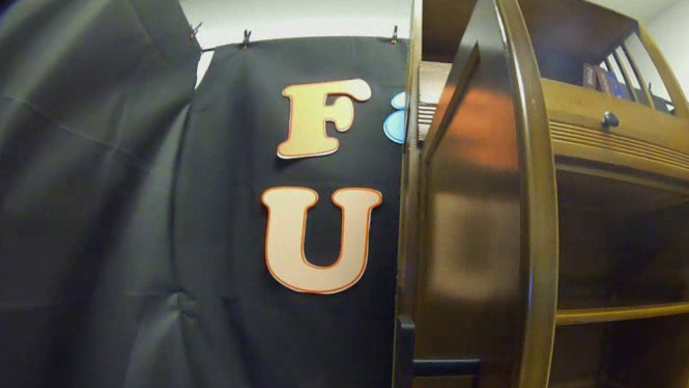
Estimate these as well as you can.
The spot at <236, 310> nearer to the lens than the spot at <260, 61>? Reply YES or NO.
YES
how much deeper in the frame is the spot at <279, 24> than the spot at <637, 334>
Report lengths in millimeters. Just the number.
691
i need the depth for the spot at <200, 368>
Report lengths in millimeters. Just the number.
701
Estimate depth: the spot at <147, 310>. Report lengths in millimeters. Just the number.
627
